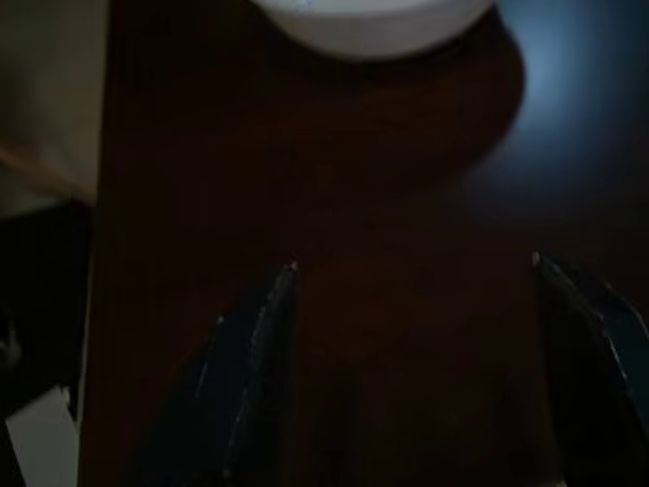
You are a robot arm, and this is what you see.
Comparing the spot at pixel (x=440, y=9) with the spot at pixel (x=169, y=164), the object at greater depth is the spot at pixel (x=169, y=164).
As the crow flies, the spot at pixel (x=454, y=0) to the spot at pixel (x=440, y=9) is 7 mm.
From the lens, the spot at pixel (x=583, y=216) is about 223 mm away.
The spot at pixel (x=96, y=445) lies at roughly 219 mm from the camera.
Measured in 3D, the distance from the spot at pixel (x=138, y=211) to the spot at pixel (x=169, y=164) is 27 mm.
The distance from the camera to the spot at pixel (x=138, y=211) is 273 mm.
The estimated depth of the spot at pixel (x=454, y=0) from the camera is 245 mm.
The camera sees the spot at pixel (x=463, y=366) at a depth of 204 mm.
